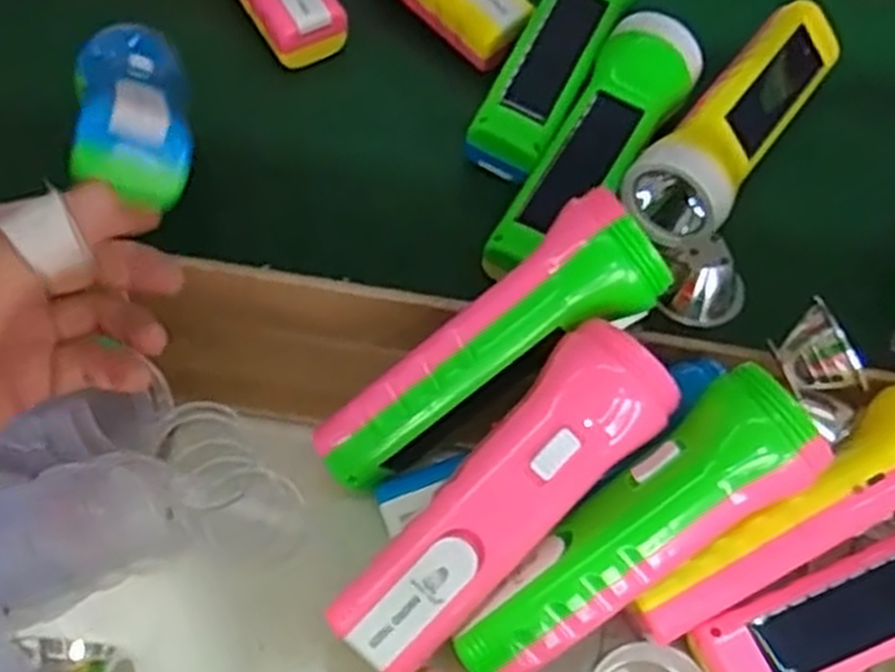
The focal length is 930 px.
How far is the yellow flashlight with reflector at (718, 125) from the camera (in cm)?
49.8
